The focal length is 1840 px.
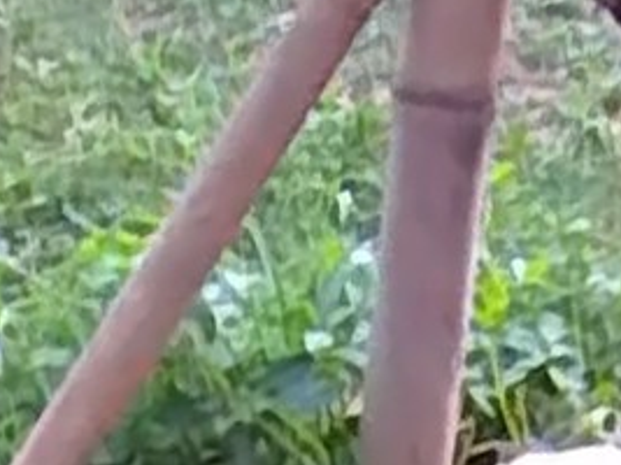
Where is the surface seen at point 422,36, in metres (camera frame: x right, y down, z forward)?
(0.057, -0.101, 0.954)

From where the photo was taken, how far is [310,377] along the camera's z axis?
1092mm

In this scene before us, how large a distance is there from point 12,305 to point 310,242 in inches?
12.76

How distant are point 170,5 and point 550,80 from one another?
37.1 centimetres

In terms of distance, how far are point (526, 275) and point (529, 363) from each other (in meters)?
0.056

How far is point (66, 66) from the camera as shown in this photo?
5.415 feet

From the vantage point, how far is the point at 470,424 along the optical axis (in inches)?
44.91

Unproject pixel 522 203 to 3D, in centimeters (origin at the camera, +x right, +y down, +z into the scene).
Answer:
(16.7, -2.3, 148.2)

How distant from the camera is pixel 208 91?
1.655m

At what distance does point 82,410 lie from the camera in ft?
3.337

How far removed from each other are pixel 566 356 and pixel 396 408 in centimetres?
19.2

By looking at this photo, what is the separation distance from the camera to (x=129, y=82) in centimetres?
164.4

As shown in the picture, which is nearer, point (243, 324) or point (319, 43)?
point (319, 43)

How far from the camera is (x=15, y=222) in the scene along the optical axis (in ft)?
4.431

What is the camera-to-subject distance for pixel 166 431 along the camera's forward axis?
1122mm

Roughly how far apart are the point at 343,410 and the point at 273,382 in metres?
0.074

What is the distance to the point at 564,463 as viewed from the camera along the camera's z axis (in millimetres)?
1091

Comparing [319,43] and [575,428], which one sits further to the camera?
[575,428]

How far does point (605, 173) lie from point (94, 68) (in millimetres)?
468

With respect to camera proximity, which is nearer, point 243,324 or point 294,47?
point 294,47

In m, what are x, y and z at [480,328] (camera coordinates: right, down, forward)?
(0.103, 0.059, 1.134)
